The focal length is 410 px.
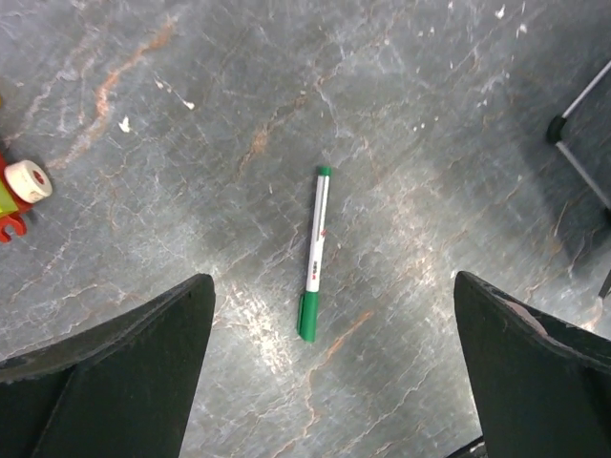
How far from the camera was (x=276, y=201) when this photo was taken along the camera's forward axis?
0.328 m

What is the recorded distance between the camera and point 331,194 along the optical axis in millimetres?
334

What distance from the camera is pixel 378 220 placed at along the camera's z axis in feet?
1.121

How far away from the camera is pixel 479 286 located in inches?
4.70

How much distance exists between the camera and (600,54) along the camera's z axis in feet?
1.156

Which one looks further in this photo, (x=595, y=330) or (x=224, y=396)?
(x=595, y=330)

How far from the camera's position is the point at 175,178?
1.039ft

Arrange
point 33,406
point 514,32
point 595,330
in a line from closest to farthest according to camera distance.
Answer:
point 33,406, point 514,32, point 595,330

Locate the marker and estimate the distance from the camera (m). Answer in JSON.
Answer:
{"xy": [313, 252], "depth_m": 0.329}

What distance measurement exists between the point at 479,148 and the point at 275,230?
0.621ft

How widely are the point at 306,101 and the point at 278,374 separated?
0.223m

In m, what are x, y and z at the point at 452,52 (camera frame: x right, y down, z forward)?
(0.123, -0.147, 0.334)

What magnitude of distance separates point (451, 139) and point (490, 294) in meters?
0.260

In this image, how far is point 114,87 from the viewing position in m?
0.304

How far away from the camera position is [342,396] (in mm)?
355

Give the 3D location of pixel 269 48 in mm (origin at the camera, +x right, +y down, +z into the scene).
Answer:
(-26, -137, 315)

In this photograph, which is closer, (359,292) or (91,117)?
(91,117)

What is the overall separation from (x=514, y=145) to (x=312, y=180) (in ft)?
0.600
